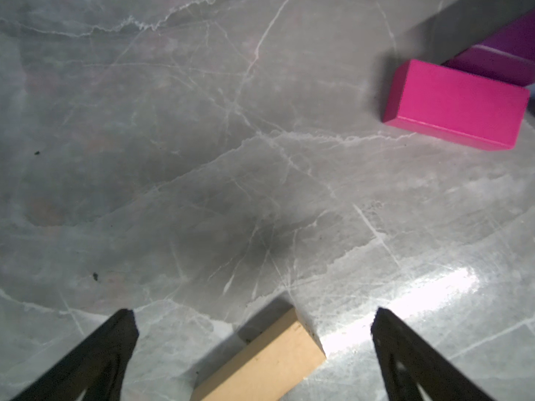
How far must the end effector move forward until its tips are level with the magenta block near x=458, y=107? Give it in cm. ~6.3 cm.
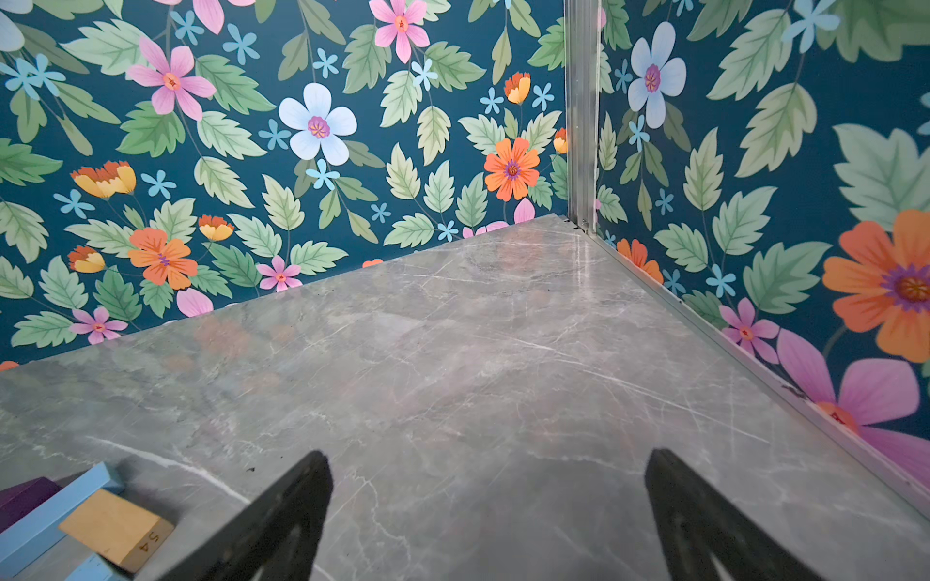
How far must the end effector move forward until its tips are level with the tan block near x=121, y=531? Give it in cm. ~6.0 cm.
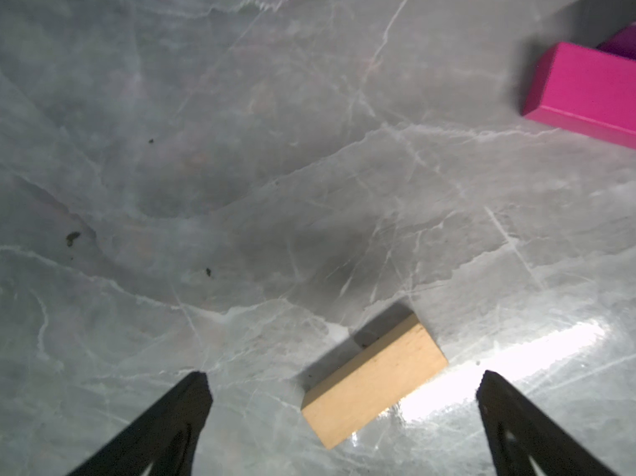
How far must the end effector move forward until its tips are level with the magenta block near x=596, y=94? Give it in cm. ~7.6 cm.
